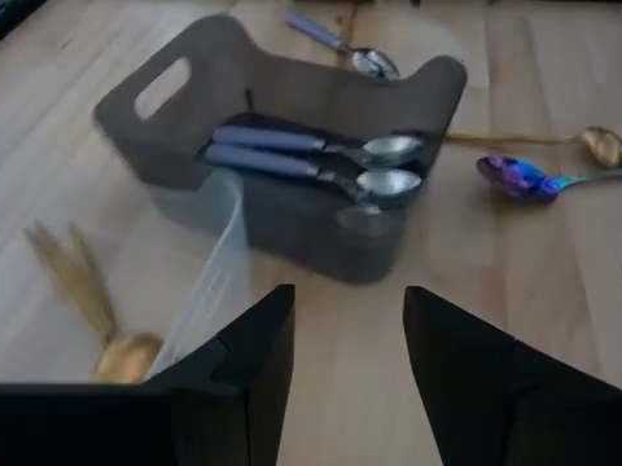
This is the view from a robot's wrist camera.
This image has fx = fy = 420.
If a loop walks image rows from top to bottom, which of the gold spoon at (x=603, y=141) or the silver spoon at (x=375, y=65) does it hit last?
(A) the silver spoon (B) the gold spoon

B

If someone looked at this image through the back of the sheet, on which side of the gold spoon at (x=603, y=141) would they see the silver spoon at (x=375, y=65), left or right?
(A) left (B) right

B

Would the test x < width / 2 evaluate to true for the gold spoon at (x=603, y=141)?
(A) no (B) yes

A

